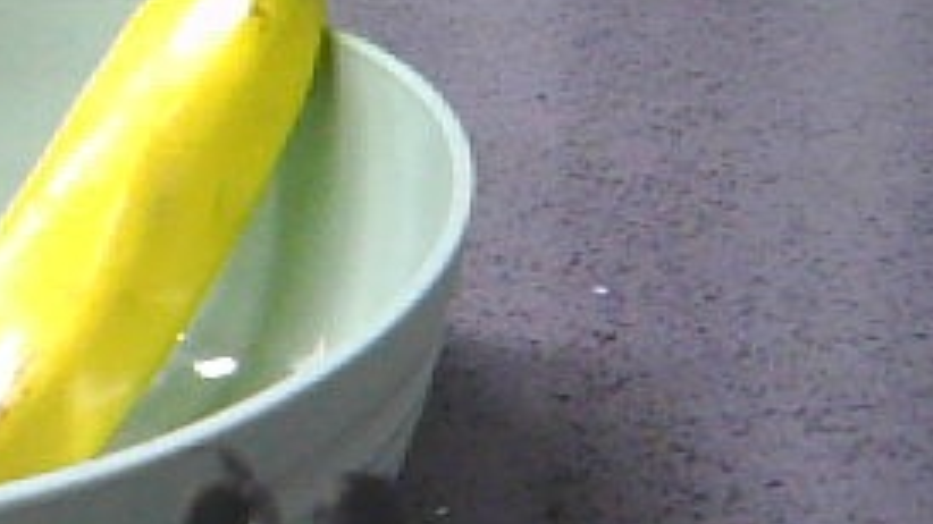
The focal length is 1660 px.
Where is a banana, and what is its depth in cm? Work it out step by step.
Location: (11, 382)
Opposite edges: (0, 221), (162, 367)
Span in pixels = √((162 − 0)² + (367 − 221)²) = 218 px
Physical span ≈ 4.2 cm
Depth = focal length × physical span ÷ span in pixels = 1660 × 4.2 ÷ 218 = 32.0 cm
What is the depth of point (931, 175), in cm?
48.7
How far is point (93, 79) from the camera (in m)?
0.336
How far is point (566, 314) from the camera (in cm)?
42.3
